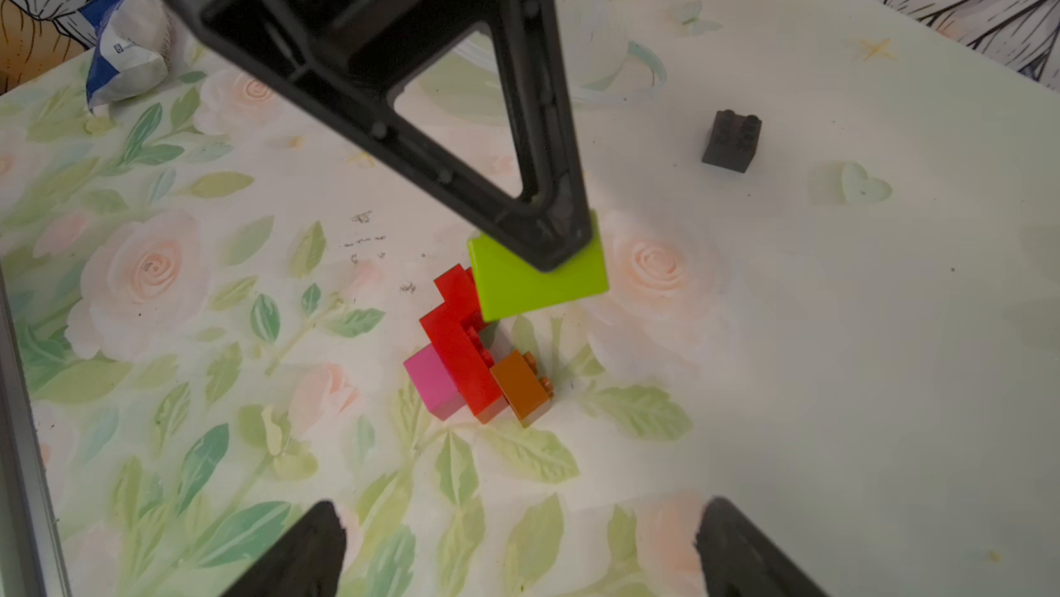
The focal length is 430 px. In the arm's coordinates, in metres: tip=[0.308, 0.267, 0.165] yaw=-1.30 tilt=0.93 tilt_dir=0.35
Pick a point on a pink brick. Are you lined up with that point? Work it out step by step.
Pink brick: pixel (430, 377)
Spot straight below the gripper: (548, 505)
Offset right in the picture ≈ -0.065 m
Offset up in the picture ≈ 0.058 m
Picture right, in the arm's axes = (cos(yaw), sin(yaw)) = (cos(-1.30), sin(-1.30)) = (0.267, -0.964)
Picture up, in the arm's axes = (-sin(yaw), cos(yaw)) = (0.964, 0.267)
Move = offset right × picture right + offset up × picture up = -0.065 × (0.267, -0.964) + 0.058 × (0.964, 0.267) = (0.039, 0.078) m
Goal = tip + move = (0.308, 0.267) + (0.039, 0.078) = (0.347, 0.345) m
Length of the move = √(0.039² + 0.078²) = 0.087 m
Lined up (within 0.02 m)? 0.087 ≥ 0.02, so no
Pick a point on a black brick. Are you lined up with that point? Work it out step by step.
Black brick: pixel (733, 140)
Spot straight below the gripper: (548, 505)
Offset right in the picture ≈ 0.134 m
Offset up in the picture ≈ 0.215 m
Picture right, in the arm's axes = (cos(yaw), sin(yaw)) = (cos(-1.30), sin(-1.30)) = (0.267, -0.964)
Picture up, in the arm's axes = (-sin(yaw), cos(yaw)) = (0.964, 0.267)
Move = offset right × picture right + offset up × picture up = 0.134 × (0.267, -0.964) + 0.215 × (0.964, 0.267) = (0.243, -0.072) m
Goal = tip + move = (0.308, 0.267) + (0.243, -0.072) = (0.551, 0.195) m
Length of the move = √(0.243² + (-0.072)²) = 0.253 m
Lined up (within 0.02 m)? 0.253 ≥ 0.02, so no
